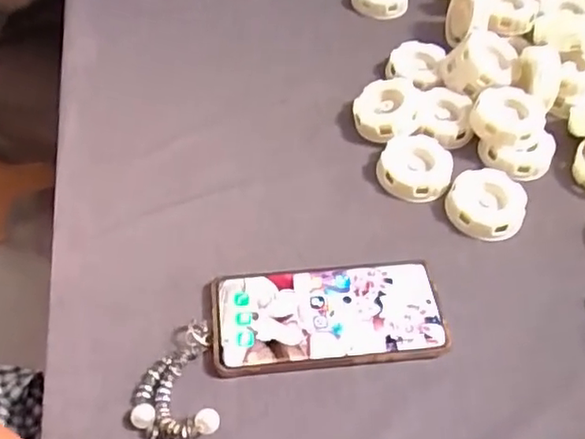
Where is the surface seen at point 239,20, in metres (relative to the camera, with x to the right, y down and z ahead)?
(-0.060, -0.224, 0.686)

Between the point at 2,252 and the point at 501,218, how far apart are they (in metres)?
1.11

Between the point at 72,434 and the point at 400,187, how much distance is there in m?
0.31

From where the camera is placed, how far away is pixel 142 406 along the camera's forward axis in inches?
15.45

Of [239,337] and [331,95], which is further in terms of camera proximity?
[331,95]

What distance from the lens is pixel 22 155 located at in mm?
1146

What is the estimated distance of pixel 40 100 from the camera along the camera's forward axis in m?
0.80

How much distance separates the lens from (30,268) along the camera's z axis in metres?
1.29

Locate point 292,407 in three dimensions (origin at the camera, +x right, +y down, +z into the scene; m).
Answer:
(0.000, 0.126, 0.410)

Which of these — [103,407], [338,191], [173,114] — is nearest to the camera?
[103,407]

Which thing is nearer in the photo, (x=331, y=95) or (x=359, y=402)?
(x=359, y=402)

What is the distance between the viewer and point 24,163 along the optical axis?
1173mm

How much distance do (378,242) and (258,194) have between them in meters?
0.11

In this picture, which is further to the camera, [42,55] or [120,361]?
[42,55]

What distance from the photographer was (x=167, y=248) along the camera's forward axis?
1.561ft

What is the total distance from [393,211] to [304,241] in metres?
0.09

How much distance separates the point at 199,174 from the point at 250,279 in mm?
127

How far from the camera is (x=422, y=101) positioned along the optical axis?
569 mm

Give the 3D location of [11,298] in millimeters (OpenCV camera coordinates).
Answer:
(-598, 169, 1299)

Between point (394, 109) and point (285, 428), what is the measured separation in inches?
11.69

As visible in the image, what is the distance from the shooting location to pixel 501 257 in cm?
49.4

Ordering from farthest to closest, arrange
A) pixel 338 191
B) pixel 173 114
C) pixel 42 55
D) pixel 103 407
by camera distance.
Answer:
pixel 42 55 > pixel 173 114 > pixel 338 191 > pixel 103 407

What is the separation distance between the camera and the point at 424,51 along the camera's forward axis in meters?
0.62
